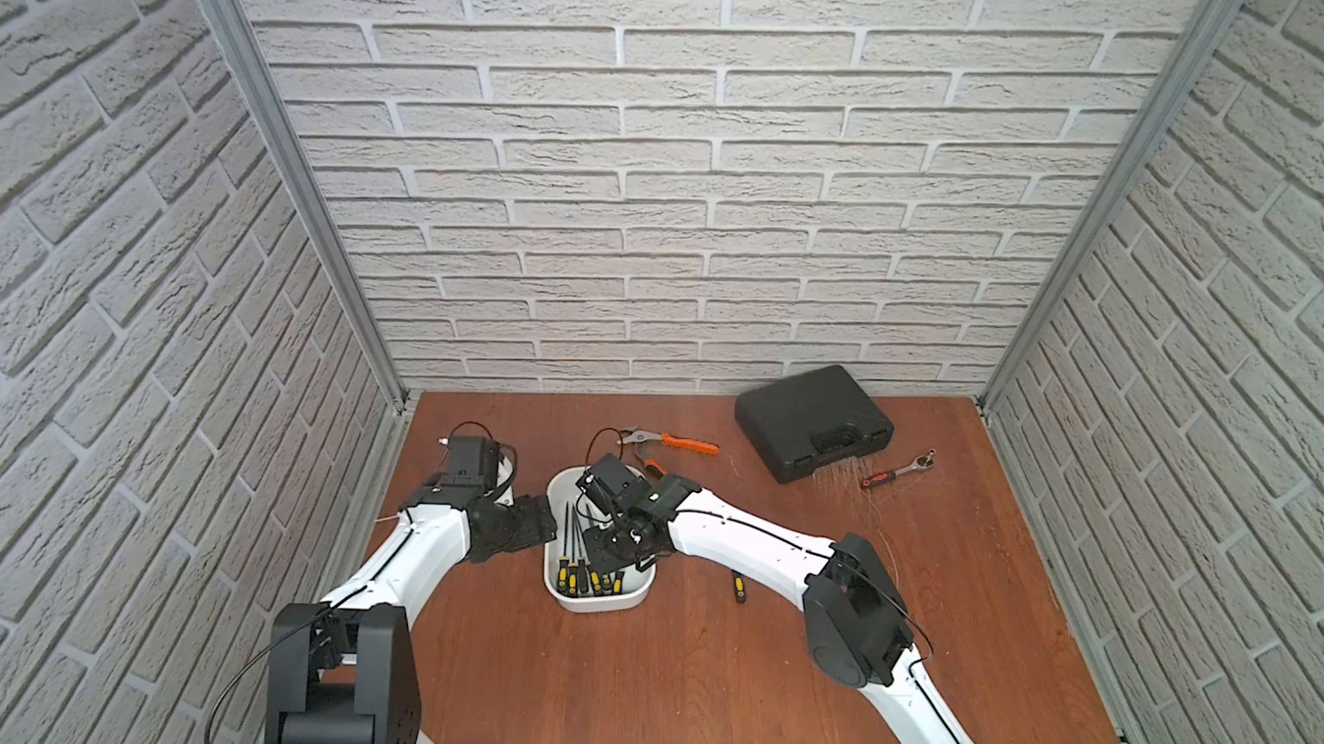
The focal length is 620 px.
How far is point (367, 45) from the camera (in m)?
0.796
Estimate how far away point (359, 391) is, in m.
1.142
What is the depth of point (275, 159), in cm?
87.5
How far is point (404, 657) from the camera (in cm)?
47.0
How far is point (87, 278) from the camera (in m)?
0.580
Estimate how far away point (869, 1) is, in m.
0.756
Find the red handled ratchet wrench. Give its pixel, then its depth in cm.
(927, 459), 111.3 cm
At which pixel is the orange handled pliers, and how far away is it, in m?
(638, 435), 1.161 m
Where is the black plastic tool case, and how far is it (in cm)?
(799, 425), 113.2 cm
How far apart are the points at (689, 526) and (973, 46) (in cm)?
71.4
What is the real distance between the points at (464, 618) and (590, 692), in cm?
22.4
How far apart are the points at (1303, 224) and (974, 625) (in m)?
0.607
